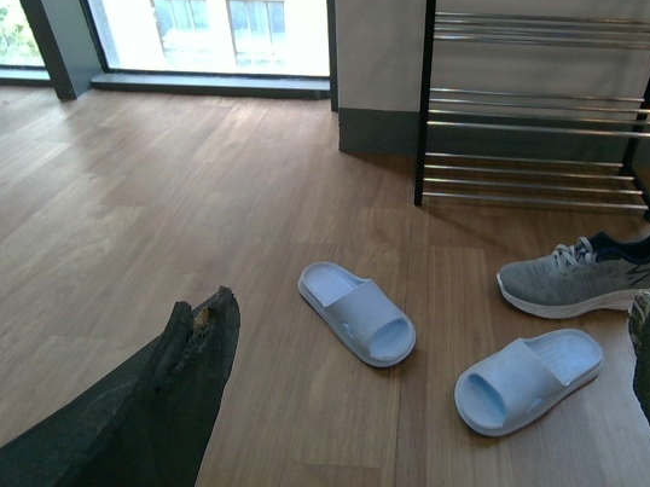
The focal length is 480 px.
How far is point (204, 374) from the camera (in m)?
0.083
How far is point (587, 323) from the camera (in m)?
0.741
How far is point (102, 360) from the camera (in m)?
0.698
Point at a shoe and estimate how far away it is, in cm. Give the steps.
Location: (595, 274)
Edge pixels: (581, 237), (591, 310)
Apparent span = sqrt((591 - 581)^2 + (310 - 237)^2) = 74 px
Real span: about 11.7 cm
Distance = focal length * real span / apparent span = 480 * 11.7 / 74 = 75.9 cm
